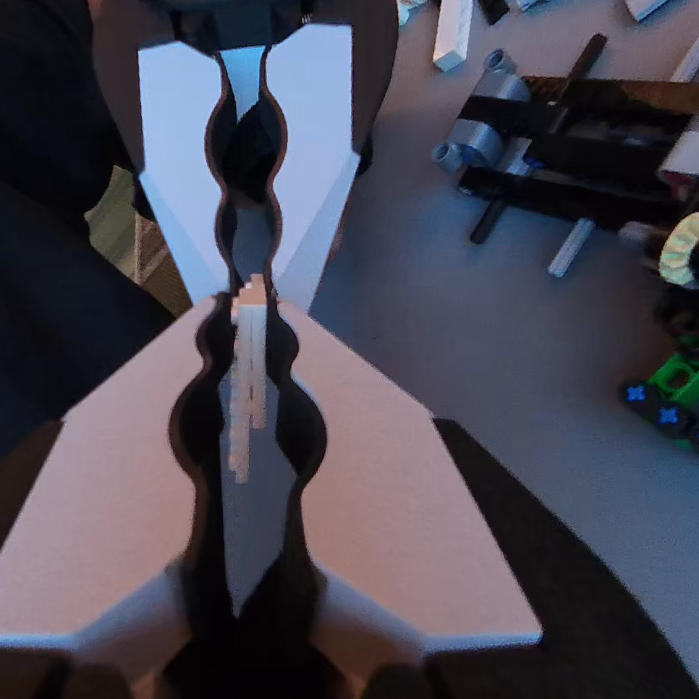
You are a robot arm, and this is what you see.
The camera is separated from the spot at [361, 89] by 16.9 centimetres.
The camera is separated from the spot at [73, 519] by 7.2 centimetres.
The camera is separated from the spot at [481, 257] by 20.9 centimetres.
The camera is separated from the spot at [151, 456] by 8.4 centimetres.
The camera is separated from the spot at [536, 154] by 17.9 centimetres.
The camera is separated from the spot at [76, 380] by 30.0 centimetres.
